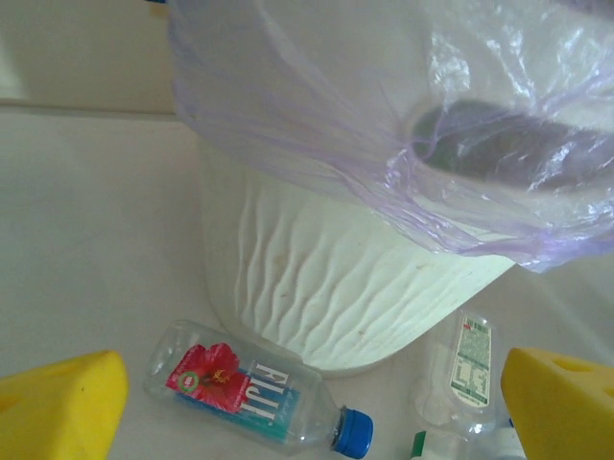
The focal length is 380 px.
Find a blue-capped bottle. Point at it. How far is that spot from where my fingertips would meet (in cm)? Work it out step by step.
Where the fingertips would meet: pixel (313, 369), depth ≈ 9.4 cm
Blue-capped bottle: pixel (259, 392), depth ≈ 25.3 cm
Forward = object depth - fingertip depth = 25.3 - 9.4 = 15.9 cm
Right of the fingertips ≈ -3.4 cm
Down from the fingertips ≈ 7.5 cm
Total distance = √(forward² + right² + down²) = √(15.9² + (-3.4)² + 7.5²) = 17.9 cm
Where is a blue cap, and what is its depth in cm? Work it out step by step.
Position in the image: (355, 436)
Edge pixels: (340, 430), (371, 439)
Span in the image = √((371 - 340)² + (439 - 430)²) = 32 px
True span ≈ 2.3 cm
Distance from the camera = focal length × true span / span in the image = 380 × 2.3 / 32 = 27.3 cm
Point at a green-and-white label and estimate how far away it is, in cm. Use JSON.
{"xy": [470, 382], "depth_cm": 28.5}
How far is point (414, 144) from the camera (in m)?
0.110
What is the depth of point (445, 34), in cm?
9.0
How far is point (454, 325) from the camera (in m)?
0.318
